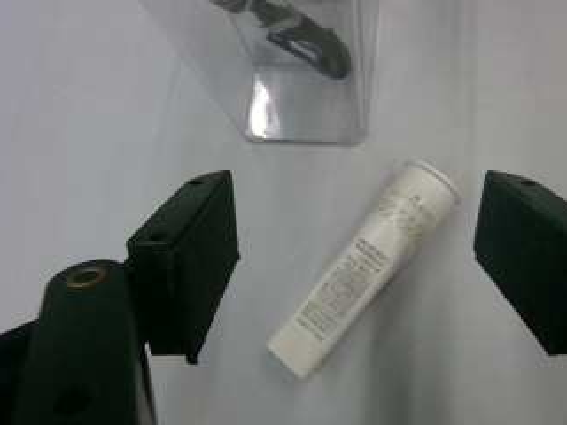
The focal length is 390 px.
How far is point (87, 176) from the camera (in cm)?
19.2
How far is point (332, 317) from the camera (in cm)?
13.7
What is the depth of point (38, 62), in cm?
21.6
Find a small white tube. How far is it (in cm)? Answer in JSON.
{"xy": [365, 266], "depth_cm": 13.9}
